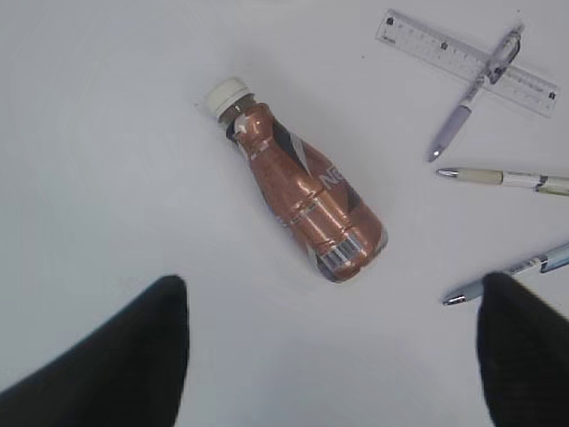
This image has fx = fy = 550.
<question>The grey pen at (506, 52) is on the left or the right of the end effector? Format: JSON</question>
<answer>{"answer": "right"}</answer>
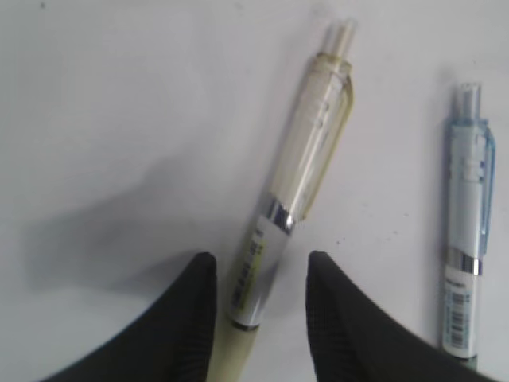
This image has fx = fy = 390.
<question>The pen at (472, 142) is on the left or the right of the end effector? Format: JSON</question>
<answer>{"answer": "right"}</answer>
